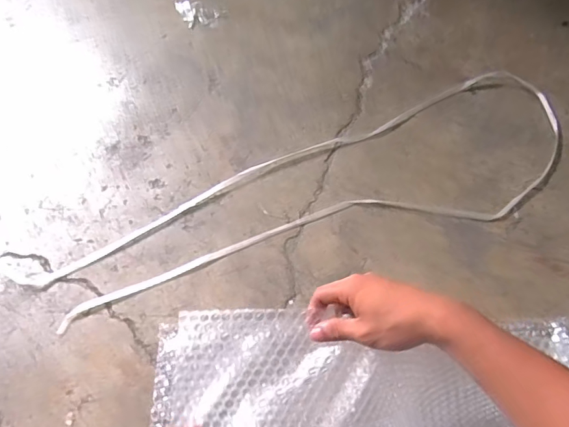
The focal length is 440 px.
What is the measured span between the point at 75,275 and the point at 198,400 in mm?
369

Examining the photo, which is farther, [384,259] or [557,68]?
[557,68]

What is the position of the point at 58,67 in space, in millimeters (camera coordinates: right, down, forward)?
(-470, -304, 957)

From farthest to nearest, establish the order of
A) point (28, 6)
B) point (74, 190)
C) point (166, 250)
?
1. point (28, 6)
2. point (74, 190)
3. point (166, 250)

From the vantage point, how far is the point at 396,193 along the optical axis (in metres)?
0.734

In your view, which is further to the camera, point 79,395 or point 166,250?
point 166,250

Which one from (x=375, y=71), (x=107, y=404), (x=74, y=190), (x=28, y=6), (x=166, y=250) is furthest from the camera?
(x=28, y=6)

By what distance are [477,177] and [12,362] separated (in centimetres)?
77.2

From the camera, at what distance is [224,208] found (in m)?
0.745

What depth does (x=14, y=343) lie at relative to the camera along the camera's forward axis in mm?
667

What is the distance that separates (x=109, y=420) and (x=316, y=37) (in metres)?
0.782

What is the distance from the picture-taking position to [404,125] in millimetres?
794

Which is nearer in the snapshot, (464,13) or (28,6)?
(464,13)

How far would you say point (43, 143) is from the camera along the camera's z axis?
85.4cm

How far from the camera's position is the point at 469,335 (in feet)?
1.171

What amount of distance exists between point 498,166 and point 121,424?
70.2 centimetres

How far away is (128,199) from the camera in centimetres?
77.2

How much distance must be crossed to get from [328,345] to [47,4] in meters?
1.040

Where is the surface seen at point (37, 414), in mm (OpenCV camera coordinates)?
(-335, 274, 617)

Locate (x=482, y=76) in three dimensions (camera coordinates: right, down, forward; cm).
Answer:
(37.4, -25.9, 82.3)

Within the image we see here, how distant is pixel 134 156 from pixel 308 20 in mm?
466

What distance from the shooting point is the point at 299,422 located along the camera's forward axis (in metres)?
0.448

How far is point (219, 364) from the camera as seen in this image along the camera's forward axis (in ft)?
1.487
